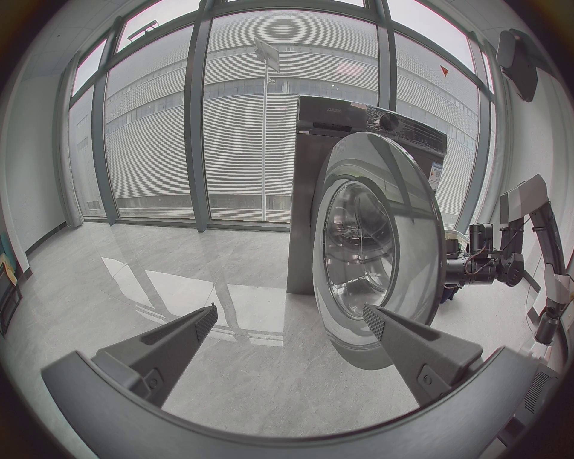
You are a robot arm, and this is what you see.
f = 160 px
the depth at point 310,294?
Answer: Estimated at 751 mm.
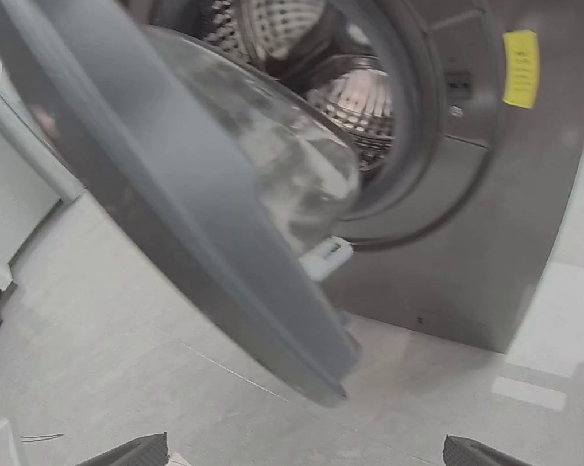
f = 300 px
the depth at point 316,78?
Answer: Estimated at 582 mm.
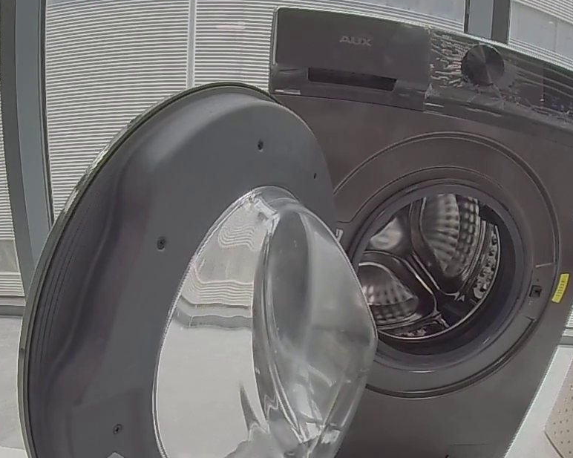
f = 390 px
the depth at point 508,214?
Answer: Estimated at 592 mm.
